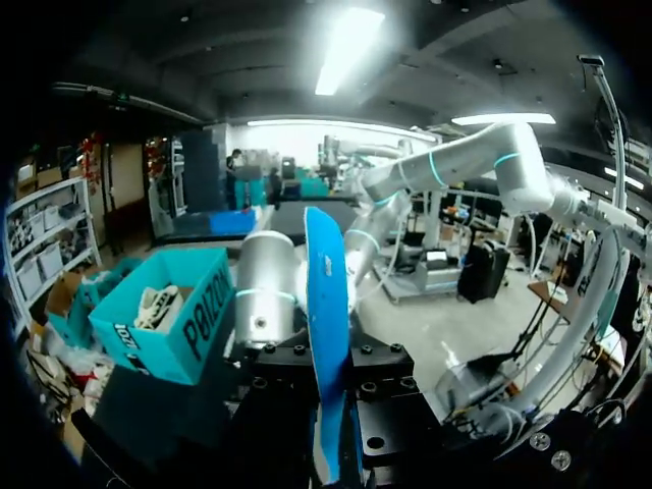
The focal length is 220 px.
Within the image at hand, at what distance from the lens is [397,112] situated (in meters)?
4.466

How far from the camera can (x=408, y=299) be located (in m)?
1.968

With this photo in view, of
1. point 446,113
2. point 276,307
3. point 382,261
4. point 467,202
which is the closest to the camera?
point 276,307

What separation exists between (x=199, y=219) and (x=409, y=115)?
541.3 cm

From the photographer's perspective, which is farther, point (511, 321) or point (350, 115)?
point (350, 115)

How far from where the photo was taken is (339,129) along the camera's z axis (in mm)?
4689

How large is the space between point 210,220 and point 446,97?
4.726 m

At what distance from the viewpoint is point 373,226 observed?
526 mm

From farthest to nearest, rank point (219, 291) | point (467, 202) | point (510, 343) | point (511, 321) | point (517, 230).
point (517, 230), point (467, 202), point (511, 321), point (510, 343), point (219, 291)

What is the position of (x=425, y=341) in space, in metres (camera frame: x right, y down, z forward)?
(0.675, 0.676, 1.428)

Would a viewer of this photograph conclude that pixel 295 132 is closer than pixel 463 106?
No

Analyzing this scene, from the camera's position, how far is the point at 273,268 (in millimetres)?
328

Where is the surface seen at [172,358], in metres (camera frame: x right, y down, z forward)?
(-0.301, 0.195, 0.275)

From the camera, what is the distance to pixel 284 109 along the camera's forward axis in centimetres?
420.6

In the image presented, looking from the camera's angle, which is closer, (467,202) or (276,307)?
(276,307)

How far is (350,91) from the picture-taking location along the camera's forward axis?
3625 millimetres

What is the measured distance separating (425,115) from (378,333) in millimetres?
5591

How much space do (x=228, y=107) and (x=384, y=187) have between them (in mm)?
5527

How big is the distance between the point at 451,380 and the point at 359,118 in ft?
17.665

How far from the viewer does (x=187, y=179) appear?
1.392m

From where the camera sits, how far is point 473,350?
129.2 cm

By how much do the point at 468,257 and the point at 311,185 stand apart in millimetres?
2105

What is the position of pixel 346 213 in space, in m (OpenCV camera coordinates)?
(0.099, -0.352, 1.923)
